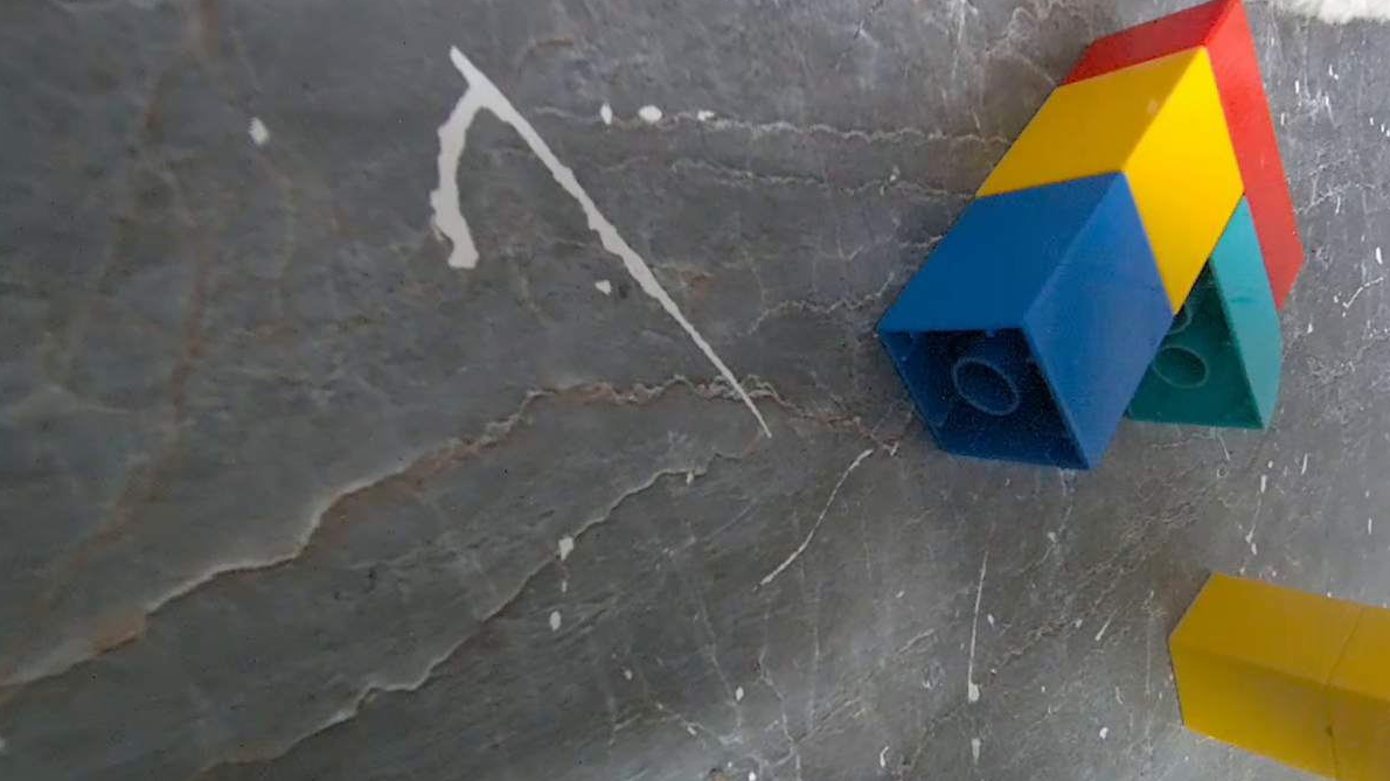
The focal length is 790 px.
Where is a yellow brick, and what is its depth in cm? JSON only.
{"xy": [1134, 120], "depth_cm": 14.5}
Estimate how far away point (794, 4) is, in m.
0.131
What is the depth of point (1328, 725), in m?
0.198
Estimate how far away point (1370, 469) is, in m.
0.329
